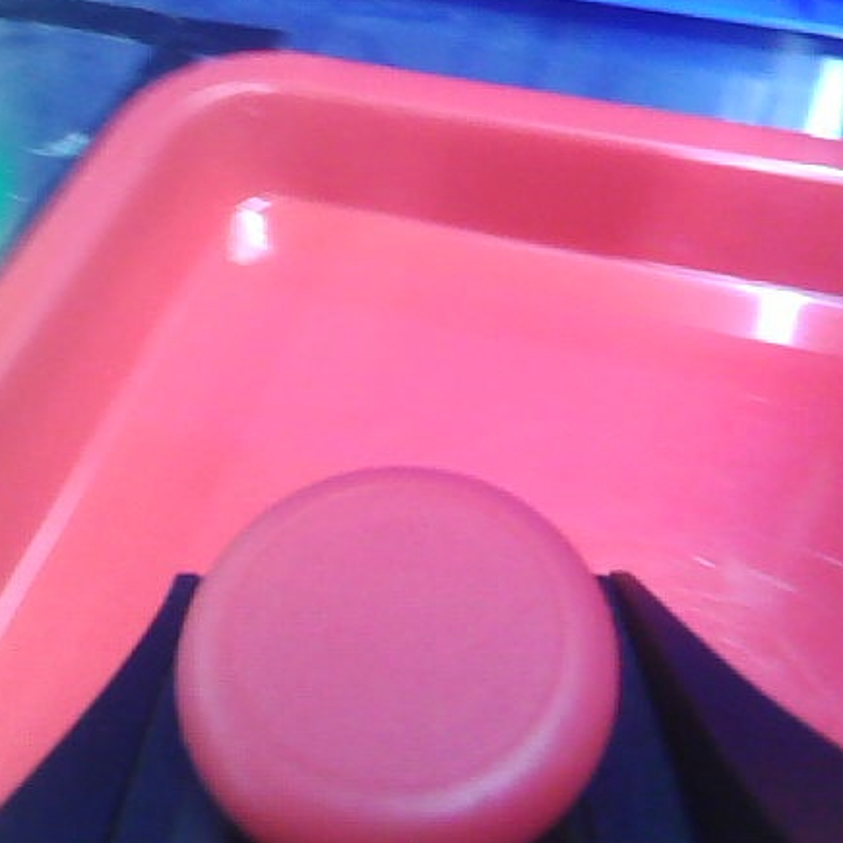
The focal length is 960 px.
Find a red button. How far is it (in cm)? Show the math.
Pixel: (398, 681)
Endpoints: (179, 676), (617, 676)
Size in the image = 617 − 179 = 438 px
True size ≈ 3.8 cm
Distance = focal length × true size / size in the image = 960 × 3.8 / 438 = 8.3 cm
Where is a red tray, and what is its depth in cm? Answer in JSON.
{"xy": [729, 343], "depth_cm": 22.5}
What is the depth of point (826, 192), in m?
0.22
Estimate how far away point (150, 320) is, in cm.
22.9
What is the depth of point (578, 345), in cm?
22.6
